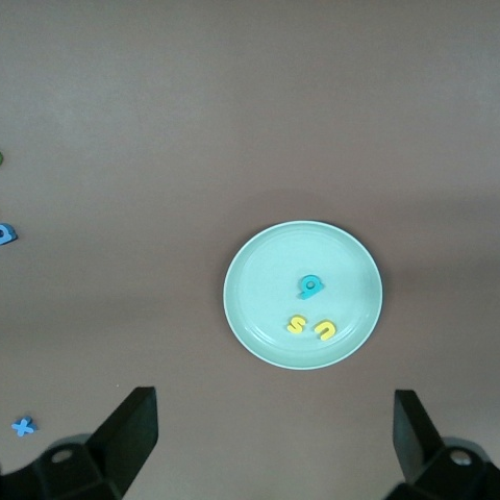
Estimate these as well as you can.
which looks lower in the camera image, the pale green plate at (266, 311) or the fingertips The fingertips are lower in the camera image.
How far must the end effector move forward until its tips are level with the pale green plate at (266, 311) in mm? Around 361 mm forward.
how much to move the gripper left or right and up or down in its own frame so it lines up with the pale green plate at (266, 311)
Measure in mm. Aligning the claw with the pale green plate at (266, 311) in the tool frame takes 38 mm to the left and 61 mm down.
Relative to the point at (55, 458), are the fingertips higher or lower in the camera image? In the camera image, the fingertips appear higher than the point at (55, 458).
